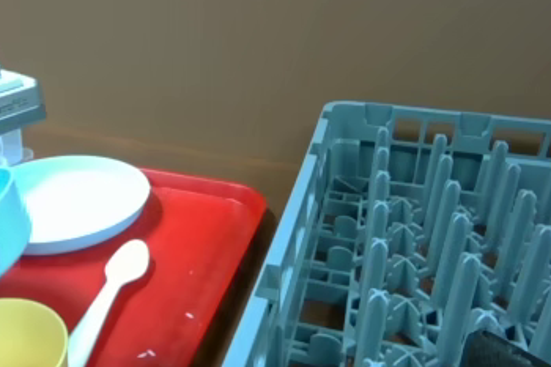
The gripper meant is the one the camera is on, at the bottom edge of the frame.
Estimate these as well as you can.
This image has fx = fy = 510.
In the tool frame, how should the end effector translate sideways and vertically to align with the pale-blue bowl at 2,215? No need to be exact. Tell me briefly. Shift 14 cm left and 10 cm down.
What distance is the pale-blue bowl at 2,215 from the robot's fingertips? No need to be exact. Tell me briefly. 28 cm from the fingertips.
